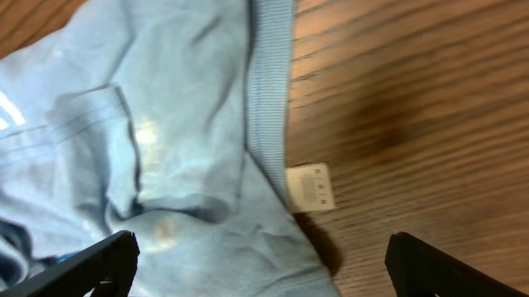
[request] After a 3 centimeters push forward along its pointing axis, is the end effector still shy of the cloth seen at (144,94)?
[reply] Yes.
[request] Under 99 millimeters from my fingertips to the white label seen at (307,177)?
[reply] Yes.
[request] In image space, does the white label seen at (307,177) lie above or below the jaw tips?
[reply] Above.
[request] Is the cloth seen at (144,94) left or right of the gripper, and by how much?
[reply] Left by 5.9 centimeters.
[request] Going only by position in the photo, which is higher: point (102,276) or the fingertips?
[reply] The fingertips.
